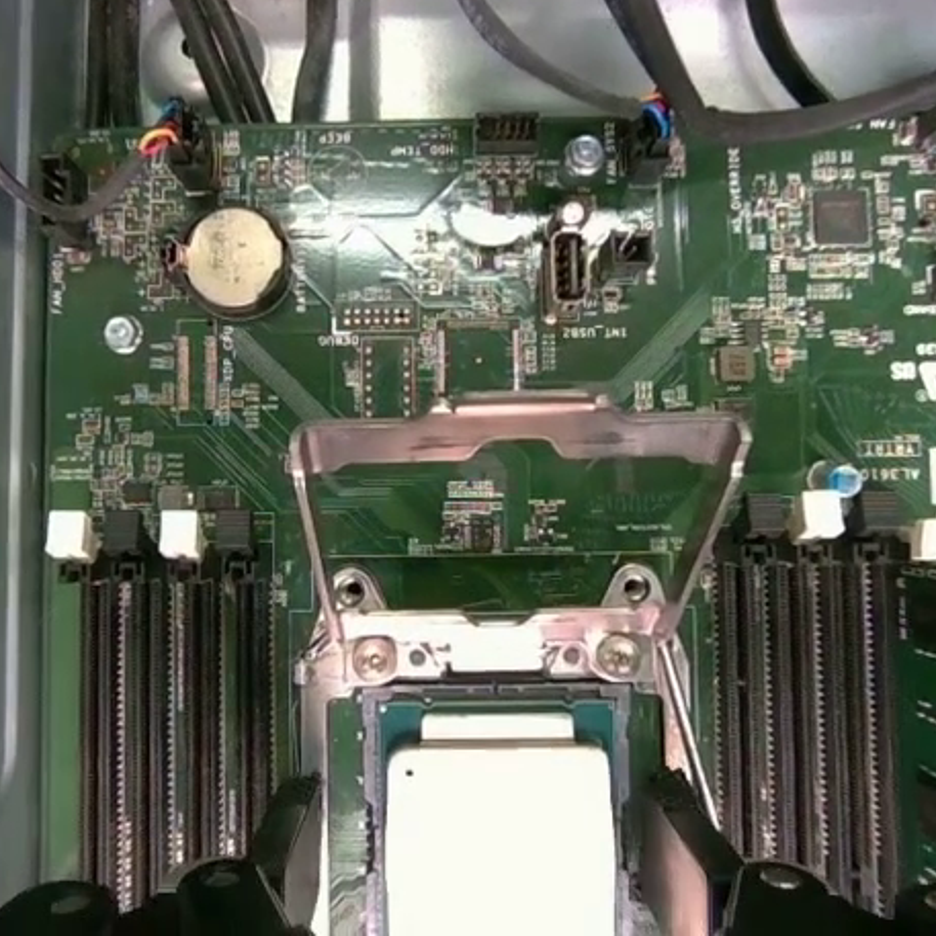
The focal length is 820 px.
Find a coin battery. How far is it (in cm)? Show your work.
Position in the image: (232, 263)
Endpoints: (199, 217), (273, 306)
Apparent size = sqrt((273 - 199)**2 + (306 - 217)**2) = 116 px
True size ~ 2.3 cm
Depth = focal length * true size / apparent size = 820 * 2.3 / 116 = 16.3 cm
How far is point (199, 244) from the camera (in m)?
0.160
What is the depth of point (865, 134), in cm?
16.5
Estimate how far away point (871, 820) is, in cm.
15.2
